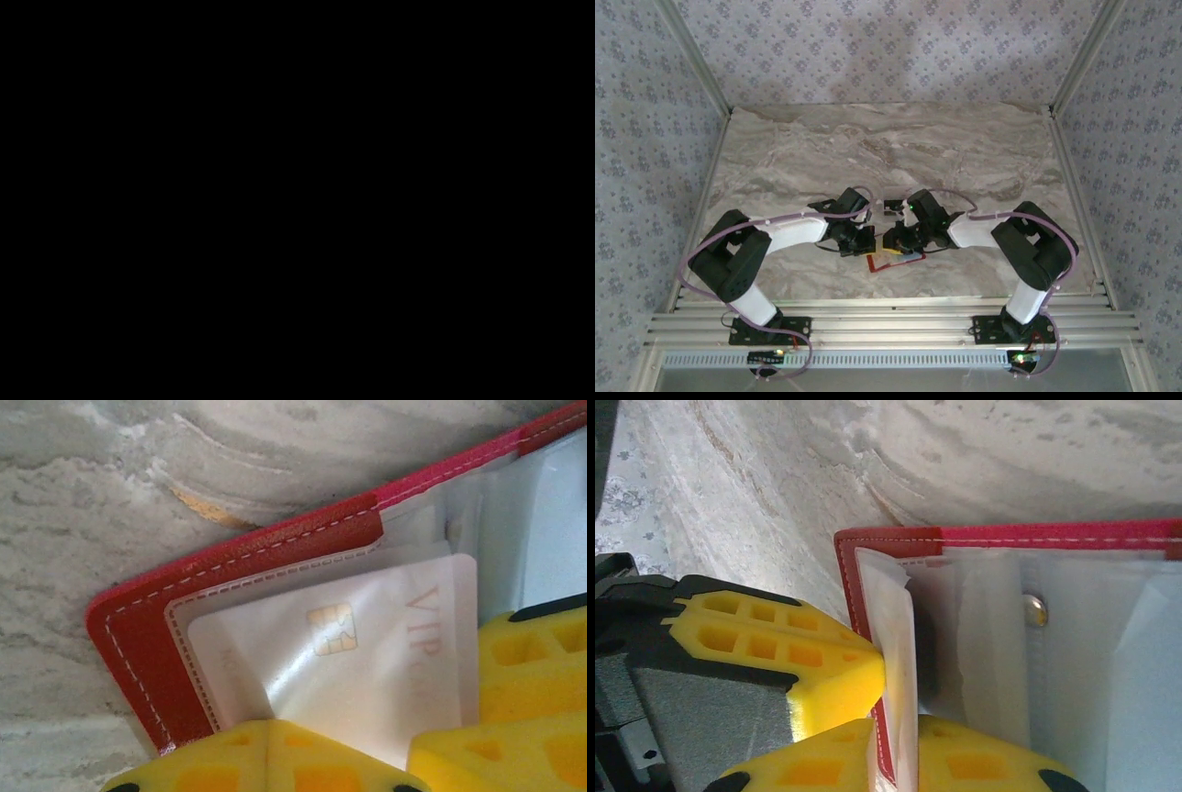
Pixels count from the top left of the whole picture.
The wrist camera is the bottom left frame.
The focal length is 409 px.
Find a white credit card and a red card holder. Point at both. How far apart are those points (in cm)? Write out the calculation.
White credit card: pixel (359, 652), depth ≈ 8.4 cm
Red card holder: pixel (146, 641), depth ≈ 7.4 cm
Difference in the image plane ≈ 4.1 cm
Depth difference = 8.4 - 7.4 = 1.0 cm
Total distance = √(difference in the image plane² + depth difference²) = √(4.1² + 1.0²) = 4.2 cm
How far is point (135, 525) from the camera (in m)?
0.068
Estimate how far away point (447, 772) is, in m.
0.073
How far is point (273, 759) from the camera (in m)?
0.070
